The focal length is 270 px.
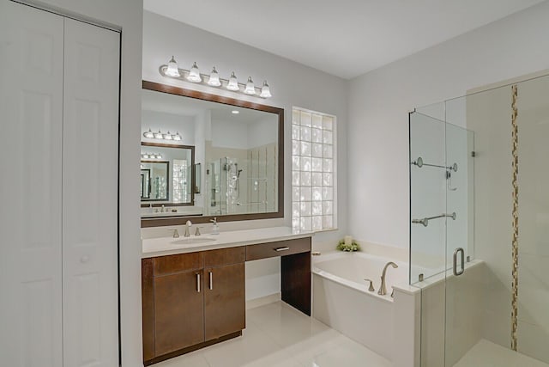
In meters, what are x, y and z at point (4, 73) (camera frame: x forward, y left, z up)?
(1.35, 1.34, 0.55)

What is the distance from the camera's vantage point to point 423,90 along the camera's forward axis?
293 cm

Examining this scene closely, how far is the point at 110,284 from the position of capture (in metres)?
1.64

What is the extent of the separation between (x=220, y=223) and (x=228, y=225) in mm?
90

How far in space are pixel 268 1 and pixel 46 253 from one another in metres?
2.29

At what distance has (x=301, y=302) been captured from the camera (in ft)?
9.24

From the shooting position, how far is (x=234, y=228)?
2.81 m

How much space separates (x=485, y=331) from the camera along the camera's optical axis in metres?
2.07

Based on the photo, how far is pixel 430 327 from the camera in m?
1.83

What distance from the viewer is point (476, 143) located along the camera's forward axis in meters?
2.21

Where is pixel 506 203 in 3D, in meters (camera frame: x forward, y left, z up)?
(2.07, -1.77, -0.15)

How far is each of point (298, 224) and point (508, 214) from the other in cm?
199

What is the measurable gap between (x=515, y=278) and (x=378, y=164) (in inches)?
67.1

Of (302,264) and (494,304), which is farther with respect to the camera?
(302,264)

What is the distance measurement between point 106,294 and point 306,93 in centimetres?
283

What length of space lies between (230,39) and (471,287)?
308 centimetres

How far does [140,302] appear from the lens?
5.64 ft

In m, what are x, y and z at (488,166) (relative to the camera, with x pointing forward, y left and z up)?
(2.12, -1.67, 0.13)

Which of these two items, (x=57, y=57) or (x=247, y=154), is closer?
(x=57, y=57)

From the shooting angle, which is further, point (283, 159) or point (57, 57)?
point (283, 159)

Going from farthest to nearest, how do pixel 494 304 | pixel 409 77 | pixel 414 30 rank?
pixel 409 77, pixel 414 30, pixel 494 304

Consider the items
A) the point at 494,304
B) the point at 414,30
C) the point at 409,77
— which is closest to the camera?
the point at 494,304

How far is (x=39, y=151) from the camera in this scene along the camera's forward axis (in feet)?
4.72
